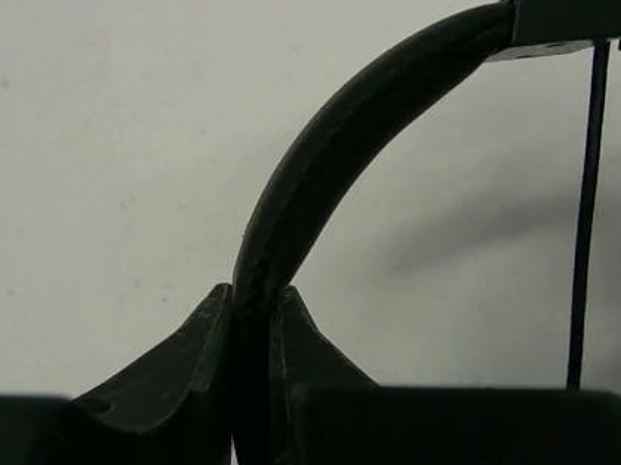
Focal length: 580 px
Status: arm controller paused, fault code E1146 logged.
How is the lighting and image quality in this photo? The photo is dim and a bit soft, with the dark parts showing little detail.
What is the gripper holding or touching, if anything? Its fingers appear to be closed around a black curved band.
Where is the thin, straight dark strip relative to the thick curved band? To its right
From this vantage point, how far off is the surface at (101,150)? About 324 millimetres
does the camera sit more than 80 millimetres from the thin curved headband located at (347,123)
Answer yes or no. Yes
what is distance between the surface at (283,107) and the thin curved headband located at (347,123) About 187 millimetres
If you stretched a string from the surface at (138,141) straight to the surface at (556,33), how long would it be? About 248 millimetres
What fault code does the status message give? E1146
